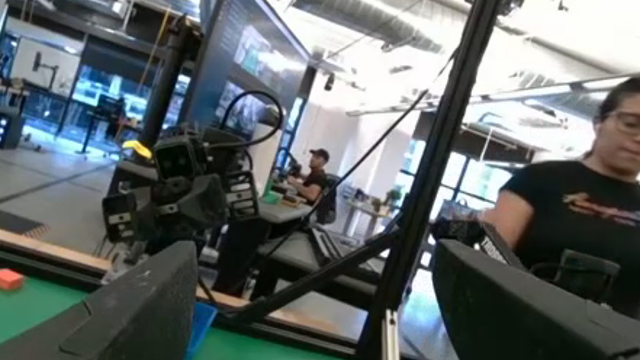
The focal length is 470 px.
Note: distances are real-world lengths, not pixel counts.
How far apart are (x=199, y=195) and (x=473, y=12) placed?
1.684ft

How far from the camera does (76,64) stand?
460.4 cm

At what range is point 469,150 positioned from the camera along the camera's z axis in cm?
484.1

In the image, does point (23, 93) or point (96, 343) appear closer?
point (96, 343)

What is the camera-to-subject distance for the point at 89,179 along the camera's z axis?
183.98 inches

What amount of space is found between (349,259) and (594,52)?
4381 mm

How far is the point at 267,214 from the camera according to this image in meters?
1.122

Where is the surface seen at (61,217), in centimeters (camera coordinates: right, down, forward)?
(-203.4, 29.1, 348.3)

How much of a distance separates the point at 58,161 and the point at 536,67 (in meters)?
4.743

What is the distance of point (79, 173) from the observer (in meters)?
4.654

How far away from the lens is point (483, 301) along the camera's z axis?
3.41 inches

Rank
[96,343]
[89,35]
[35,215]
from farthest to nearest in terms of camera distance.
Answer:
[89,35] → [35,215] → [96,343]

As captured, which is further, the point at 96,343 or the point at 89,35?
the point at 89,35

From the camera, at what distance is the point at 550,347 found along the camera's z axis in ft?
0.230

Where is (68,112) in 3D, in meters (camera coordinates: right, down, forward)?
(-2.612, -0.704, 4.623)

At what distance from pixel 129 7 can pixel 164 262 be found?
16.989 ft

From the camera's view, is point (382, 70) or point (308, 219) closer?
point (308, 219)

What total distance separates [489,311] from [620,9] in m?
4.375

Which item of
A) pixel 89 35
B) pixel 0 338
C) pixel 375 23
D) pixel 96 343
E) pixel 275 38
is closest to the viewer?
pixel 96 343

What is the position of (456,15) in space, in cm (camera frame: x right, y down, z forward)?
(110.4, -135.3, 401.2)

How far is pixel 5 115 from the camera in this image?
450.3 cm

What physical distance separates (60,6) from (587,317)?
5.557m

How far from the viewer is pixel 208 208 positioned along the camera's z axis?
511 millimetres
